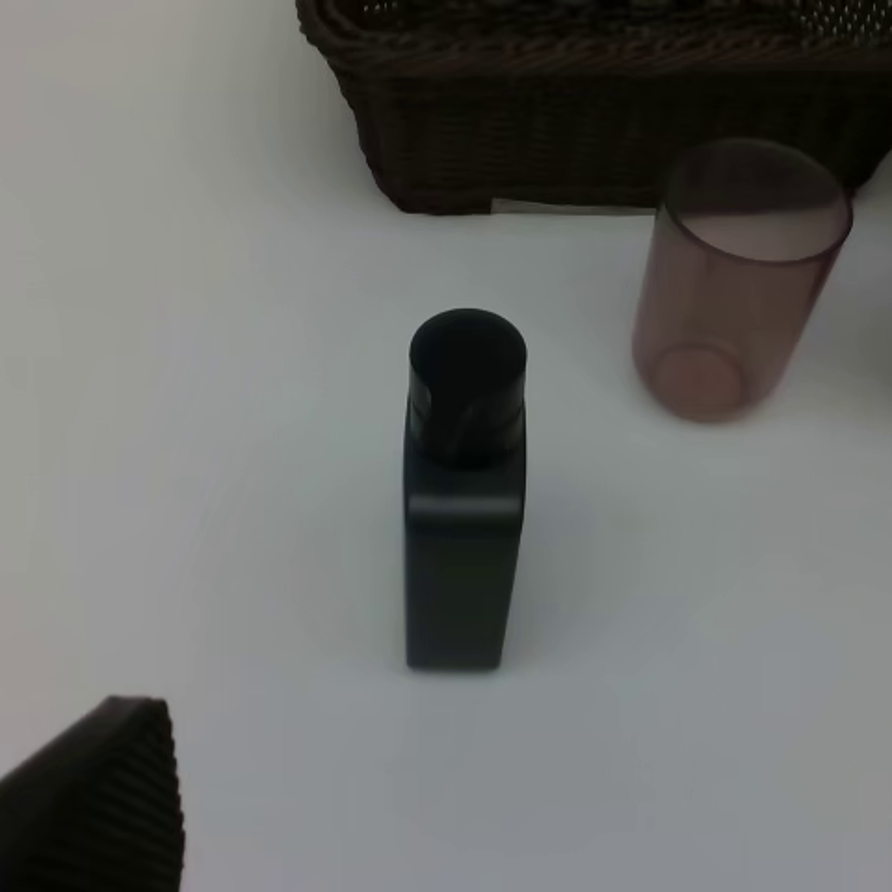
With respect to the camera, is the dark brown basket seen at (521, 101) moved farther or closer when it's brought to the dark pump bottle?
closer

In the picture, would the dark pump bottle be moved right or left to get to the mauve cup?
right

which way does the dark brown basket seen at (521, 101) need to move to get to the mauve cup? left or right?
right

In the image, does the dark pump bottle appear up or down from the mauve cup?
down

Which vertical direction in image space increases the gripper's clearance from the dark brown basket seen at (521, 101)?
down

If someone dragged the dark pump bottle to the mauve cup, would that drag bring the object closer to the camera or farther from it?
farther

